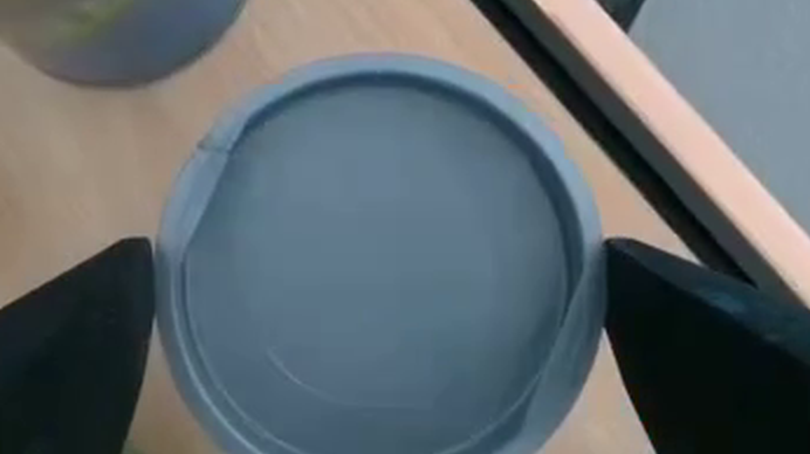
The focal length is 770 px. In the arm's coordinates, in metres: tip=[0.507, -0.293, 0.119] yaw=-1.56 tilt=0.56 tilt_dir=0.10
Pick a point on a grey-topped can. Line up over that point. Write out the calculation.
Grey-topped can: at (378, 272)
Where the gripper would land: (389, 264)
Offset right in the picture ≈ -0.001 m
Offset up in the picture ≈ -0.001 m
Picture right, in the arm's axes = (cos(yaw), sin(yaw)) = (cos(-1.56), sin(-1.56)) = (0.011, -1.000)
Picture up, in the arm's axes = (-sin(yaw), cos(yaw)) = (1.000, 0.011)
Move = offset right · picture right + offset up · picture up = -0.001 · (0.011, -1.000) + (-0.001) · (1.000, 0.011) = (-0.001, 0.001) m
New position = tip + move = (0.507, -0.293) + (-0.001, 0.001) = (0.506, -0.292) m
Distance to move = √((-0.001)² + 0.001²) = 0.001 m
Already lined up (within 0.02 m)? 0.001 < 0.02, so yes
